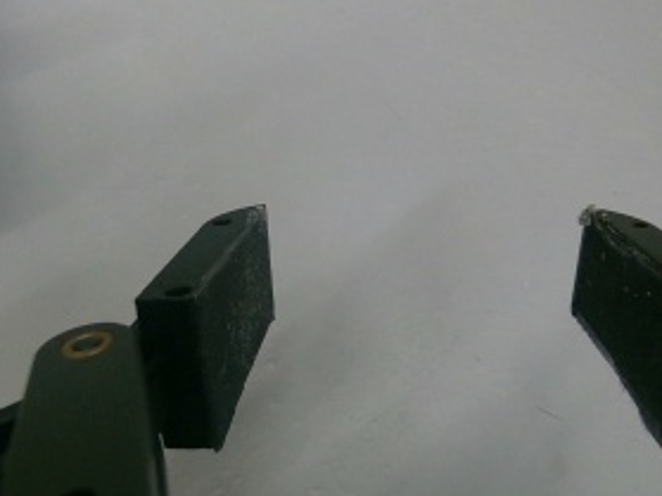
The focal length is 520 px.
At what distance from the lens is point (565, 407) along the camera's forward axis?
13.7cm

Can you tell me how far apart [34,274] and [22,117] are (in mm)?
50

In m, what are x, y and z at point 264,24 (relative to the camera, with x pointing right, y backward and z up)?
(-0.023, -0.186, 0.079)

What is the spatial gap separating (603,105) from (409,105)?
0.081 m

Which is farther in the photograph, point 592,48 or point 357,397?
point 592,48

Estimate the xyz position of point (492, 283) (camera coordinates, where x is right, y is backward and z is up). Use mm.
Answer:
(49, -151, -11)

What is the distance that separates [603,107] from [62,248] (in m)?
0.190

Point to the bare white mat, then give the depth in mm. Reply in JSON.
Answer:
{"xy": [423, 316], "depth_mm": 144}

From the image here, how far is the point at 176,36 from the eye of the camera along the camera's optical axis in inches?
7.03

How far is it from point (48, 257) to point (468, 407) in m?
0.116

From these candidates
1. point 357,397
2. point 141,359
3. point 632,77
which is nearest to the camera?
point 141,359

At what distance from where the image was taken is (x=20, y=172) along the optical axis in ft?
0.495

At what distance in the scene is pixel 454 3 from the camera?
0.205m

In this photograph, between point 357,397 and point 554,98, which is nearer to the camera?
point 357,397

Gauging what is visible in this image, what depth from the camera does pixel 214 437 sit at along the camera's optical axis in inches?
3.26

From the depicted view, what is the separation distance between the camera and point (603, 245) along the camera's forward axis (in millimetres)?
93

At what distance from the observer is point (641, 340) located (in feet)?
0.264

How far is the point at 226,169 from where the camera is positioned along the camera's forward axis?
0.520 feet
